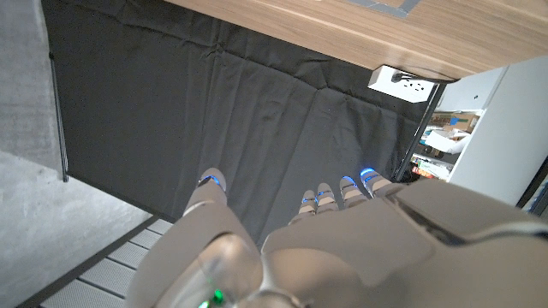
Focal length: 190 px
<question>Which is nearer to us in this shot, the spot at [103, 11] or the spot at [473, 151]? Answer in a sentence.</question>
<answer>Out of the spot at [103, 11] and the spot at [473, 151], closest to the camera is the spot at [103, 11].</answer>
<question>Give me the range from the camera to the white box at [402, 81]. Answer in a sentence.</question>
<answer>The depth at the white box at [402, 81] is 506 millimetres.</answer>
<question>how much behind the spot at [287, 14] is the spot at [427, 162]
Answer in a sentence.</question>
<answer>The spot at [427, 162] sits deeper in the scene than the spot at [287, 14], by 1278 millimetres.</answer>
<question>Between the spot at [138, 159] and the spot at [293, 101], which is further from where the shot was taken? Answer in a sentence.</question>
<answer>Of the spot at [293, 101] and the spot at [138, 159], the one sitting further away is the spot at [138, 159].</answer>
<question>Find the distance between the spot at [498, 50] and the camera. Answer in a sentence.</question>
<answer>From the lens, the spot at [498, 50] is about 319 millimetres away.</answer>
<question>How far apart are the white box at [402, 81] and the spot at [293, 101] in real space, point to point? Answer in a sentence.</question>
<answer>The actual distance between the white box at [402, 81] and the spot at [293, 101] is close to 338 millimetres.</answer>
